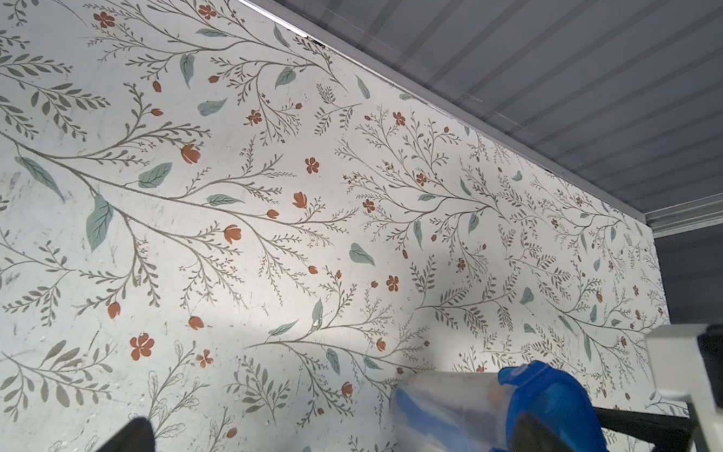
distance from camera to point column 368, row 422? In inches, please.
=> 12.9
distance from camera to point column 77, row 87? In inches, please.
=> 10.4
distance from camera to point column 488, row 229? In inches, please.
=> 19.3
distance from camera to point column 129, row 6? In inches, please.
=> 11.9
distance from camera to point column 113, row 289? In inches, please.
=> 9.6
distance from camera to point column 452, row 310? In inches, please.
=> 16.5
